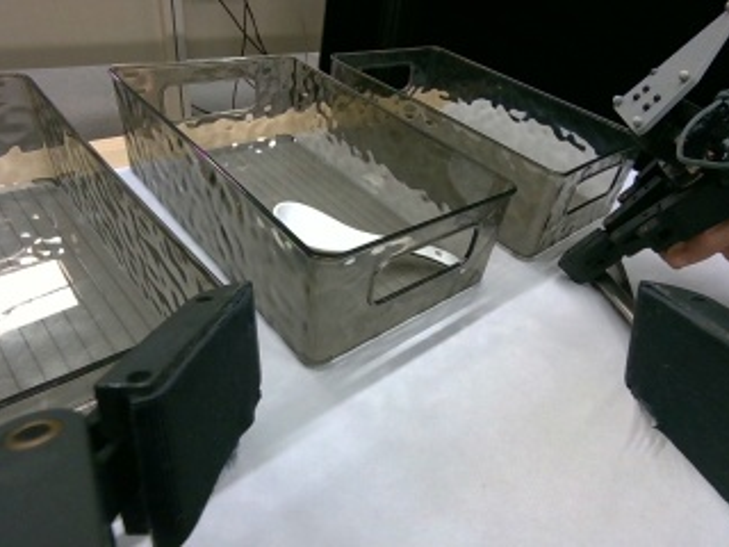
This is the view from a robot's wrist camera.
[request] Compute the depth of the spot at pixel <613, 399> in camera coordinates. Measure in millimetres.
[reply] 278 millimeters
[request] Compute the depth of the spot at pixel <504, 484> in camera coordinates. Measure in millimetres.
[reply] 230 millimeters
[request] Compute the depth of the spot at pixel <413, 399> in camera coordinates. Measure in millimetres.
[reply] 263 millimeters
[request] Compute the depth of the spot at pixel <408, 388> in camera coordinates. Measure in millimetres.
[reply] 269 millimeters
[request] Compute the depth of the spot at pixel <151, 42> in camera coordinates. Measure in millimetres.
[reply] 1270 millimeters
[request] Compute the depth of the spot at pixel <363, 281> in camera coordinates. Measure in millimetres.
[reply] 249 millimeters
[request] How far away from the viewer does the spot at pixel <299, 422> sit? Measure in millimetres.
[reply] 245 millimeters
[request] Calculate the distance from the spot at pixel <151, 42> to the spot at pixel <363, 281>. Measure in millimetres.
[reply] 1286 millimeters
